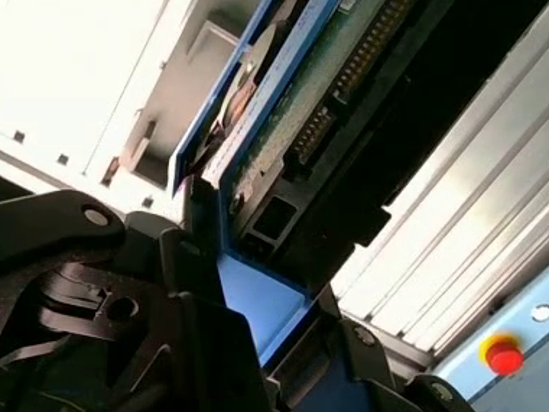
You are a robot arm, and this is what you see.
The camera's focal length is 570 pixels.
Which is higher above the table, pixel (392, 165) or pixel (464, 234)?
pixel (392, 165)
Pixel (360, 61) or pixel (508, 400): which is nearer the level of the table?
pixel (508, 400)
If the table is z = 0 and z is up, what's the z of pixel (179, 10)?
0.0cm
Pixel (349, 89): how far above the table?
34.0cm
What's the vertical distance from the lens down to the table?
46.4cm
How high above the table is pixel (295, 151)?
33.9cm
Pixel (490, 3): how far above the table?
34.5cm
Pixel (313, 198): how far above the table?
34.3cm
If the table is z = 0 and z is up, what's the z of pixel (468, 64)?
34.6cm
